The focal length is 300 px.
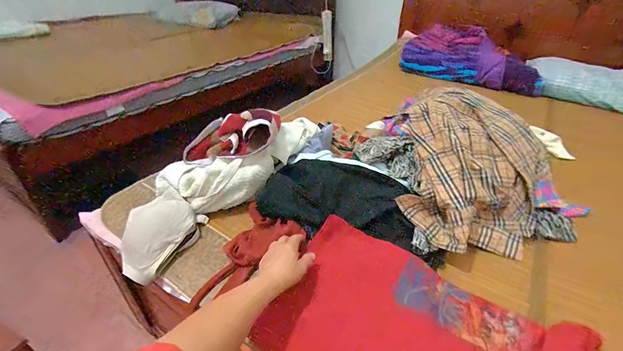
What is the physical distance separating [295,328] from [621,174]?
42.07 inches

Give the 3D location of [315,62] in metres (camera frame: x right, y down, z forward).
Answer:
(0.029, -0.899, 2.422)

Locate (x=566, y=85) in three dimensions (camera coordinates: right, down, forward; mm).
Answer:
(1204, -422, 1436)

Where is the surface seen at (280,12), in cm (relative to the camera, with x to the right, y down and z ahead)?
(-22.1, -114.3, 213.8)

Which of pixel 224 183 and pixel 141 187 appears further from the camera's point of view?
pixel 141 187

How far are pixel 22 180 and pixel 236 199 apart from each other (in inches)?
15.29

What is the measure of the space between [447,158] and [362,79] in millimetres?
929

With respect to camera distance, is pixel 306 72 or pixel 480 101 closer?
pixel 480 101

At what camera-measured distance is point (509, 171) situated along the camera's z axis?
665mm

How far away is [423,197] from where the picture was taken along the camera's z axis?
0.634m

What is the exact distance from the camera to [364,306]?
1.821ft

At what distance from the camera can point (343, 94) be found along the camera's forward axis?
1.362 meters

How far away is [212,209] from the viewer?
0.690m

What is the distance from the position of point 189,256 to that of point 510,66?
1.694m

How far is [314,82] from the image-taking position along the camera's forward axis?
2495 millimetres

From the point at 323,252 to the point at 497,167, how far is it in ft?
1.383

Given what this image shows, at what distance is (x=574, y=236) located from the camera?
0.692 m

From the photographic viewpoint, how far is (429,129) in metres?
0.711

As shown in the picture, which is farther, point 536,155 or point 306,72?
point 306,72

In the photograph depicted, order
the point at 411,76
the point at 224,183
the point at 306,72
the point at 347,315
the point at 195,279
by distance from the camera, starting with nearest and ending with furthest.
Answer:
the point at 347,315, the point at 195,279, the point at 224,183, the point at 411,76, the point at 306,72

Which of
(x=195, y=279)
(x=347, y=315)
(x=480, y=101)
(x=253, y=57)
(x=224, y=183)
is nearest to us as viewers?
(x=347, y=315)

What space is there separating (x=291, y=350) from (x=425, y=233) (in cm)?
33.9

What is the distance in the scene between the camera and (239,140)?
70.6 centimetres
